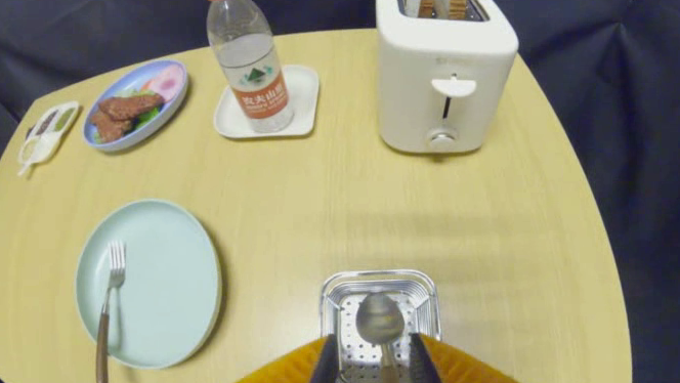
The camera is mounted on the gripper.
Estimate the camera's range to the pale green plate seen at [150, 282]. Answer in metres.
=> Depth: 0.302 metres.
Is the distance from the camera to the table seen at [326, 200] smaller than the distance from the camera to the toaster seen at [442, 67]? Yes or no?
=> no
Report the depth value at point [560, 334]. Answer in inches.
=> It's about 9.2 inches away.
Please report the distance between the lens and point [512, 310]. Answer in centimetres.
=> Somewhere near 25.8 centimetres.
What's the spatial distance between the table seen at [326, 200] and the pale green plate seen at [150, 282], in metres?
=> 0.223 metres
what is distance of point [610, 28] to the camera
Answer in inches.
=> Close to 17.3 inches.
